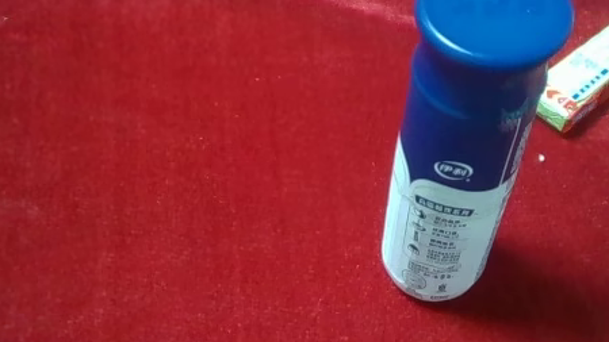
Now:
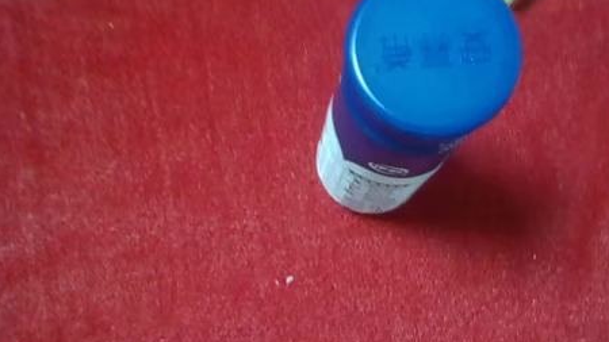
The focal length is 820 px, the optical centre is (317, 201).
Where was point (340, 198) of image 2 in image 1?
[404, 274]
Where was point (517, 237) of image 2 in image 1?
[587, 336]
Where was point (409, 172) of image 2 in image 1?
[473, 174]
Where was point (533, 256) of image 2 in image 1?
out of view
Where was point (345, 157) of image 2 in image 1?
[412, 178]
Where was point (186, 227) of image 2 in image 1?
[250, 309]
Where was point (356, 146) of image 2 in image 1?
[423, 142]
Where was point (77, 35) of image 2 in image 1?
[169, 146]
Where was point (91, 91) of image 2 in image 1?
[175, 189]
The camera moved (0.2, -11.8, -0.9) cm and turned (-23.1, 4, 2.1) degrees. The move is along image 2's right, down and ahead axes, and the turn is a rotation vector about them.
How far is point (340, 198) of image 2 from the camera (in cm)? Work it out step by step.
In image 1: (404, 274)
Lens distortion: small
Without the rotation = (404, 274) rotated by (23.1, -4, -2.1) degrees = (345, -68)
Shift in y = -68 − 198 = -266 px
Pixels from centre = -68 − 201 = -269 px
Depth = (focal length × move down − pixels from centre × move ahead) ÷ shift = (820 × (-11.8) − (-269) × (-0.9)) ÷ (-266) = (-9676 − 242.1) ÷ (-266) = -9918.1 ÷ (-266) = 37.3 cm
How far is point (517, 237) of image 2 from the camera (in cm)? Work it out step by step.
In image 1: (587, 336)
Lens distortion: small
Without the rotation = (587, 336) rotated by (23.1, -4, -2.1) degrees = (527, -8)
Shift in y = -8 − 237 = -245 px
Pixels from centre = -8 − 201 = -209 px
Depth = (focal length × move down − pixels from centre × move ahead) ÷ shift = (820 × (-11.8) − (-209) × (-0.9)) ÷ (-245) = (-9676 − 188.1) ÷ (-245) = -9864.1 ÷ (-245) = 40.3 cm
